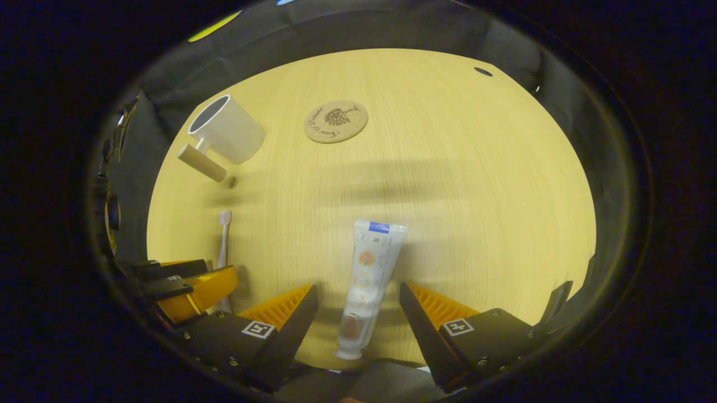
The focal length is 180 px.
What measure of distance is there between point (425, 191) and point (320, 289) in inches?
6.24

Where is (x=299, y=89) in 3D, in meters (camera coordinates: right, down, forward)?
(-0.114, -0.253, 0.260)

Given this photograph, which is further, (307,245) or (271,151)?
(271,151)

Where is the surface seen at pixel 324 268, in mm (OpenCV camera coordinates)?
(-35, 71, 168)

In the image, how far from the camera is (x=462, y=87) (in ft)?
0.732

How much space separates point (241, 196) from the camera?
20.5 cm

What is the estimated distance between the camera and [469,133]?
0.632 feet

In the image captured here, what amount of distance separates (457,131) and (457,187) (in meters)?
0.095

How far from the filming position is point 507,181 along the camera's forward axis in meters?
0.168

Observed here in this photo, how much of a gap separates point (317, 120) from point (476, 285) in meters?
0.309

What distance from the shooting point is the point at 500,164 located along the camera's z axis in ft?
0.575

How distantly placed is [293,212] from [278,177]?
5.8 centimetres

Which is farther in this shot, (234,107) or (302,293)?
(234,107)

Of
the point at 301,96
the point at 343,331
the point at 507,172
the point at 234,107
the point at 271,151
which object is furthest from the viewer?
the point at 301,96

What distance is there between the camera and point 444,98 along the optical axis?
8.51 inches

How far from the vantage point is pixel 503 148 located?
0.180 m

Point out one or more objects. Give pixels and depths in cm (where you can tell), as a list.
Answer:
- cup (226, 129): 15.3 cm
- toothpaste tube (367, 285)
- coaster (335, 122): 21.8 cm
- toothbrush (223, 240): 18.0 cm

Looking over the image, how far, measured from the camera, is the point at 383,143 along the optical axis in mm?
202
